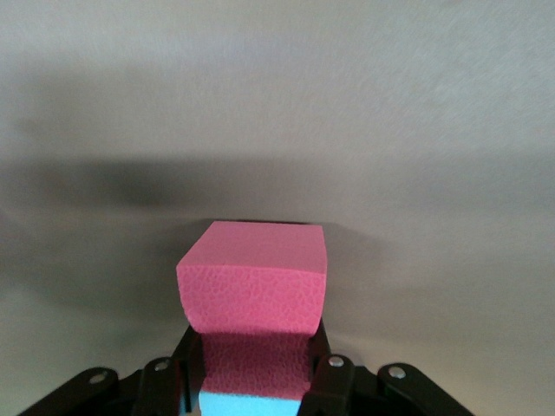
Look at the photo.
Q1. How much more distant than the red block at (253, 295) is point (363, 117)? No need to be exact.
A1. Roughly 2 inches.

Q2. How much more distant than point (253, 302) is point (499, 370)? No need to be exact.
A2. Roughly 3 inches.

